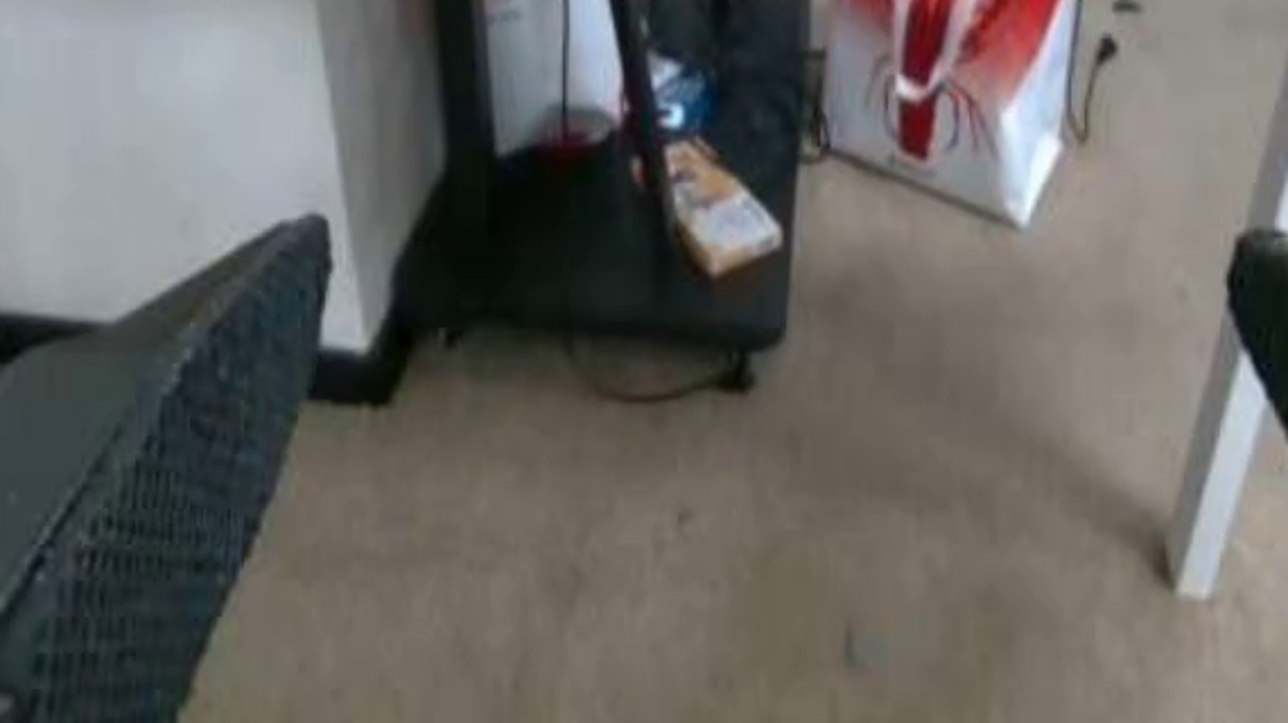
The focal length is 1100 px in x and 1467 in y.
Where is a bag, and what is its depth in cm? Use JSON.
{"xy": [945, 91], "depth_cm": 133.4}
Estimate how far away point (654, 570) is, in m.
0.990
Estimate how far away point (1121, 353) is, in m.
1.201
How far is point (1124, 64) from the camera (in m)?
1.681
